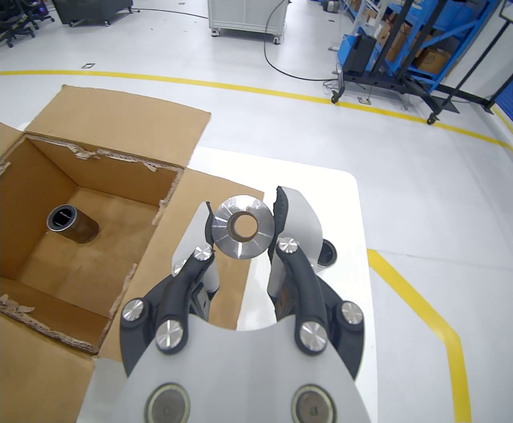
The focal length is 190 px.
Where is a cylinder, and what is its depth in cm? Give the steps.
Location: (73, 223)
Opposite edges: (67, 237), (80, 210)
Apparent size = sqrt((80 - 67)**2 + (237 - 210)**2) = 30 px
Actual size ~ 5.2 cm
Distance = focal length * actual size / apparent size = 190 * 5.2 / 30 = 32.9 cm
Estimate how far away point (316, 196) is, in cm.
45.3
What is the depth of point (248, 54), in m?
2.235
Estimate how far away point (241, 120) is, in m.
1.575
